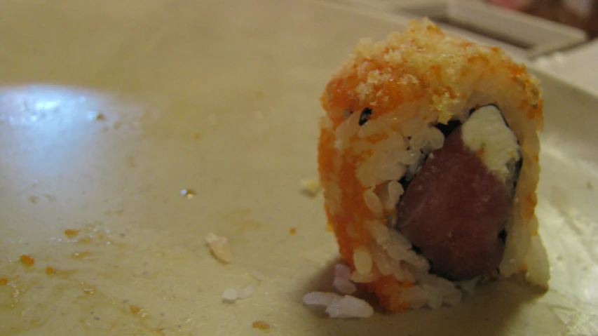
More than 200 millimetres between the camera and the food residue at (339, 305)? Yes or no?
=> No
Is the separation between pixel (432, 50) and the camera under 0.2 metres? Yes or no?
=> Yes
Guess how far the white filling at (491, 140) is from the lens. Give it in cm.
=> Maybe 11.0 centimetres.
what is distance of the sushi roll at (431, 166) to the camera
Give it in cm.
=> That's 10.9 centimetres.
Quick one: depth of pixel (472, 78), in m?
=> 0.108 metres or so.
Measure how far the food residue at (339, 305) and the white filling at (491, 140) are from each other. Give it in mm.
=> ~34 millimetres
